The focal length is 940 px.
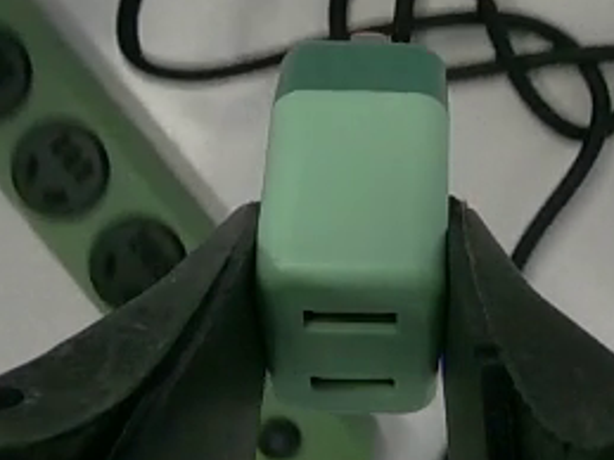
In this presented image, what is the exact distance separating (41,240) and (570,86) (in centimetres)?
20.4

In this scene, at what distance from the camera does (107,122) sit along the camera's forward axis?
34.9 cm

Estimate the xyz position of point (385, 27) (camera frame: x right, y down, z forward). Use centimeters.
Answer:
(2.9, -7.6, 34.5)

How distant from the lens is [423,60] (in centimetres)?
14.4

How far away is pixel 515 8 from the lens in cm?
34.4

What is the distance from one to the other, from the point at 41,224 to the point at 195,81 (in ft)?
0.253

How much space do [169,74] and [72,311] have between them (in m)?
0.117

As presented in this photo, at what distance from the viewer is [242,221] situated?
136 mm

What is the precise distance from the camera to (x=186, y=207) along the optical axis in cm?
35.7

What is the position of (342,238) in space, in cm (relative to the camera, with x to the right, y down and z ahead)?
(0.5, 0.1, 12.5)

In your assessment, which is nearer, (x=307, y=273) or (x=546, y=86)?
(x=307, y=273)

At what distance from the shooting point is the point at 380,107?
5.40 inches

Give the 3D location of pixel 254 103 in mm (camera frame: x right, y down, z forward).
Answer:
(-20, -50, 363)

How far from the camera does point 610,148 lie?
1.141 ft

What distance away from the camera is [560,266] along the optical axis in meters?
0.358

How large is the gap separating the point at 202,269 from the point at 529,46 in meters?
0.259

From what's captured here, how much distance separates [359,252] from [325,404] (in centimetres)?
2.9

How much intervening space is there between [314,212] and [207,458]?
0.043 m

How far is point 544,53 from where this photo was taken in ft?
1.096
